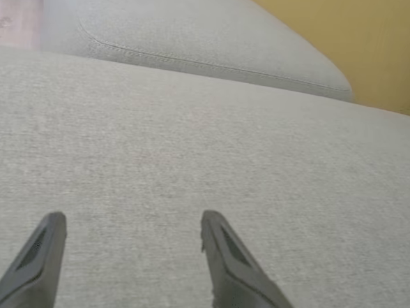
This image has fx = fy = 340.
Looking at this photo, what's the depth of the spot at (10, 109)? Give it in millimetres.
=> Approximately 196 mm
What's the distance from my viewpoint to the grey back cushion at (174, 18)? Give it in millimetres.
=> Approximately 594 mm
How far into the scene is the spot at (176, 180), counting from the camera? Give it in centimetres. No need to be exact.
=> Approximately 20 cm
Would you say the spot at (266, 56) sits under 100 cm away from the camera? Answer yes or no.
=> Yes
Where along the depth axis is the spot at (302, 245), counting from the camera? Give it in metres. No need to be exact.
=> Approximately 0.19 m
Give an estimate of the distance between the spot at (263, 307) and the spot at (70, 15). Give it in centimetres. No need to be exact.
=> Approximately 60 cm
